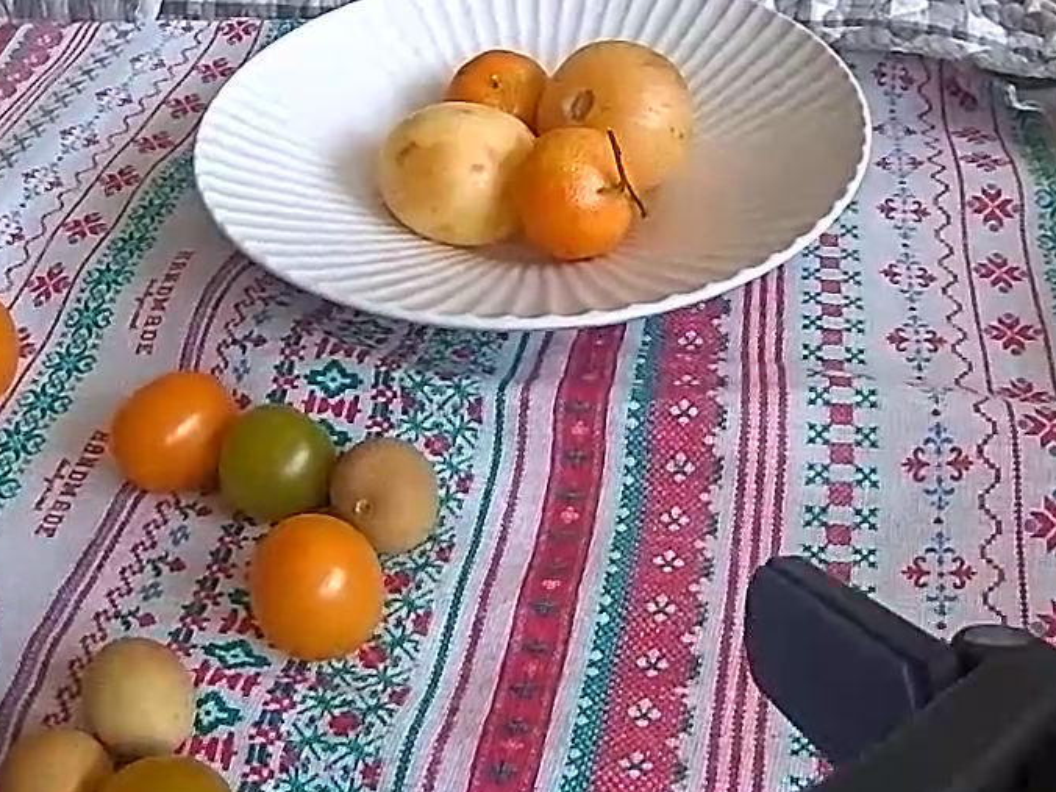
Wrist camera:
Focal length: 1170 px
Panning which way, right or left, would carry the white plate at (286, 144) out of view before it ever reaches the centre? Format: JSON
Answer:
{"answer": "right"}
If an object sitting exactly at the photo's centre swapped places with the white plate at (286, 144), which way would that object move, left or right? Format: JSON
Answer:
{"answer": "left"}
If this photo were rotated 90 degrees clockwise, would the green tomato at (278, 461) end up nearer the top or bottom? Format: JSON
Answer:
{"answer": "top"}
